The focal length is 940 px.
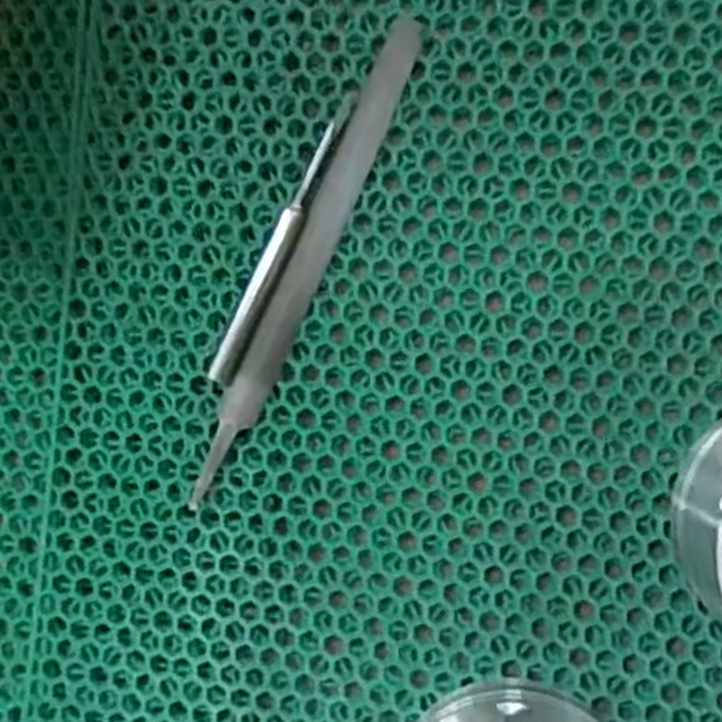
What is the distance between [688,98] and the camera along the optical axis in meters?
0.420

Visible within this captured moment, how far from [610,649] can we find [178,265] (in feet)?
0.877

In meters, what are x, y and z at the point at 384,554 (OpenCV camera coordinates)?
(0.011, 0.090, 0.436)

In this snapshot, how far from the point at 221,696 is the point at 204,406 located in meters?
0.138

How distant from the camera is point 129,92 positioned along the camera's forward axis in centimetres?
45.9

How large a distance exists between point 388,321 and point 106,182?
0.153m

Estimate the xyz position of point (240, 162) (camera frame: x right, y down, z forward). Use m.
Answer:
(-0.057, -0.093, 0.449)

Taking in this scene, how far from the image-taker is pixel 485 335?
0.431 metres

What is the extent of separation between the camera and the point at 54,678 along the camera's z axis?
1.489 feet

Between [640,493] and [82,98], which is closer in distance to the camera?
[640,493]

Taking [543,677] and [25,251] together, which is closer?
[543,677]

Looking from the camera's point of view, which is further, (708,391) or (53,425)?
(53,425)

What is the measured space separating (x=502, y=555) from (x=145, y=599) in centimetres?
17.2

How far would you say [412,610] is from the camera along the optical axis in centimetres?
43.2

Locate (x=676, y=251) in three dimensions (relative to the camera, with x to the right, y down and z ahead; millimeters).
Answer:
(140, -49, 418)

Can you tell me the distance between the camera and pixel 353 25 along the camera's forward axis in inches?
17.46

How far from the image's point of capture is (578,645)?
0.419 meters

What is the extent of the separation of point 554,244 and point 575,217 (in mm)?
15

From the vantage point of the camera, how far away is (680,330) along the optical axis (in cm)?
41.7

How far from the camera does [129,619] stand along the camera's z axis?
44.9 cm

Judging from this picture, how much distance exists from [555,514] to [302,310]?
14.9 centimetres
